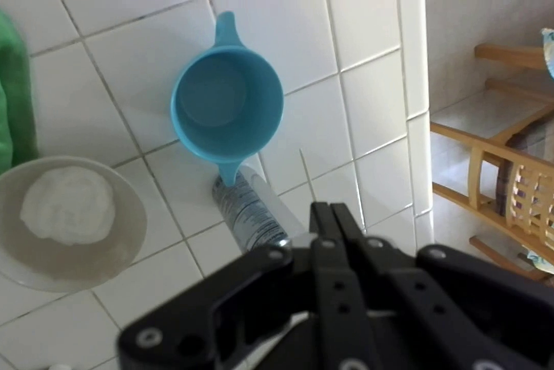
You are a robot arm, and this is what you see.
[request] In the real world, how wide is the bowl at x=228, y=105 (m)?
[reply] Around 0.102 m, I'd say.
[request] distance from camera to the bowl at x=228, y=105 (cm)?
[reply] 37.0 cm.
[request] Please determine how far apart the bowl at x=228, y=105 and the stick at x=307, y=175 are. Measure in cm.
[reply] About 13.1 cm, straight-line.
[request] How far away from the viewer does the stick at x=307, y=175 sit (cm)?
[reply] Its depth is about 44.2 cm.
